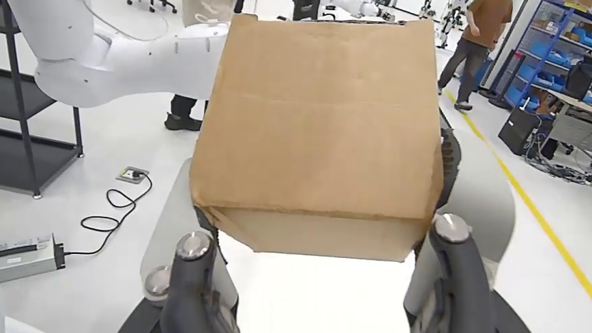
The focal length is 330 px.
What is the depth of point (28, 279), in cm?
114.6
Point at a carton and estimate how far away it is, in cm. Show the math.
Location: (318, 142)
Edges: (199, 137), (440, 141)
Apparent size = sqrt((440 - 199)^2 + (141 - 137)^2) = 241 px
Physical size ≈ 7.9 cm
Depth = focal length * physical size / apparent size = 330 * 7.9 / 241 = 10.8 cm
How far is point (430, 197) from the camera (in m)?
0.099
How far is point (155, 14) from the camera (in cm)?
423.8
